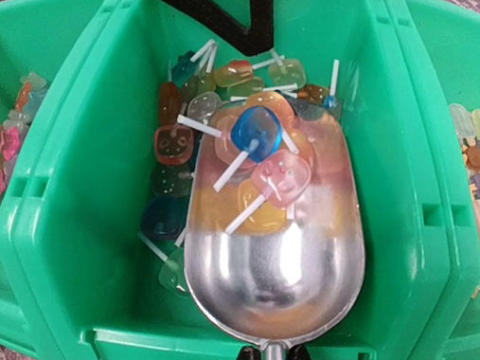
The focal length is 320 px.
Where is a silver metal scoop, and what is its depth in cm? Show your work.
Location: (275, 289)
Opposite edges: (189, 287), (363, 254)
Size in the image = √((363 - 189)² + (287 - 254)²) = 177 px
True size ≈ 5.4 cm
Distance = focal length × true size / size in the image = 320 × 5.4 / 177 = 9.8 cm
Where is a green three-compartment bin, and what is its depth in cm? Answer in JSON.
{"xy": [70, 277], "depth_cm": 8.5}
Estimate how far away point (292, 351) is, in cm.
8.6
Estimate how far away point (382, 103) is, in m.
0.11
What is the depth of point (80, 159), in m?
0.09
